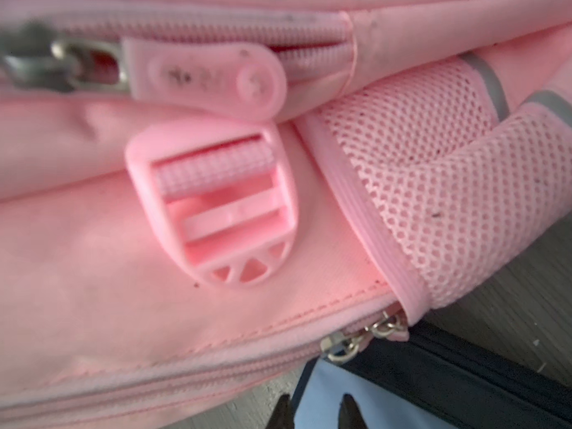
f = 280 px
Q1. Looking down the gripper's axis, how far ahead of the tips is the bag @ (325, 224)? (Unit: mm) A rough figure will do.
A1. 10 mm.

Q2. offset fingertips→the pink plastic buckle @ (209, 170), gripper frame, all three axes
(Unit: mm) A rough figure will do.
A2. 22 mm left; 75 mm up; 2 mm back.

Q3. With depth held fixed, what translation aligns the gripper with the bag @ (325, 224)? (Unit: mm) A rough figure will do.
A3. 3 mm right; 58 mm up.

